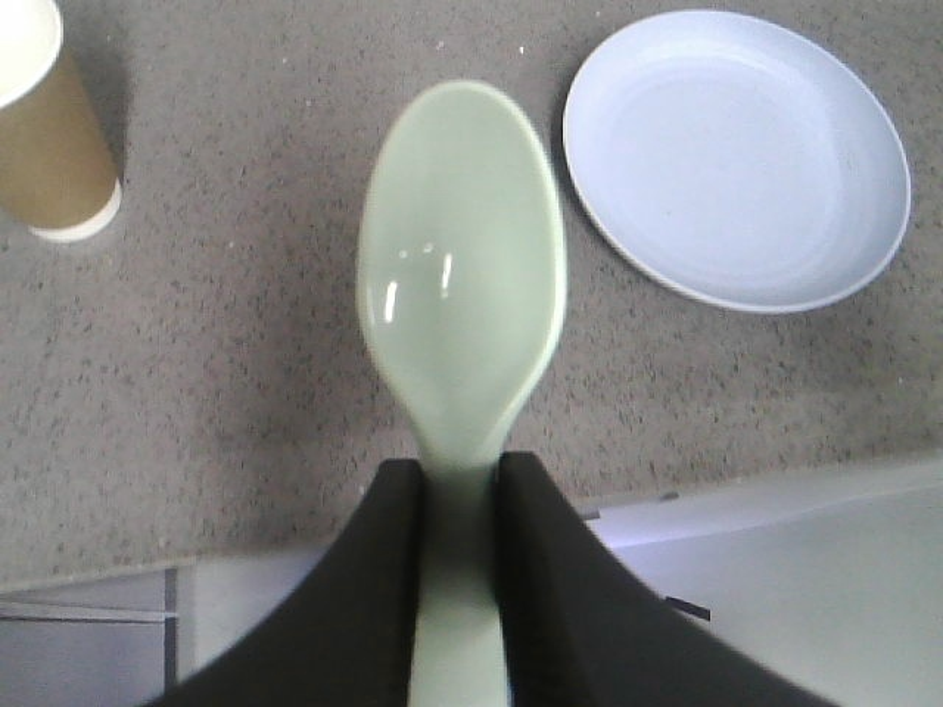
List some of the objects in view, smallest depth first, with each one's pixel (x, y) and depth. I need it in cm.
1. brown paper cup: [58, 171]; 36.5 cm
2. white plate: [737, 162]; 47.5 cm

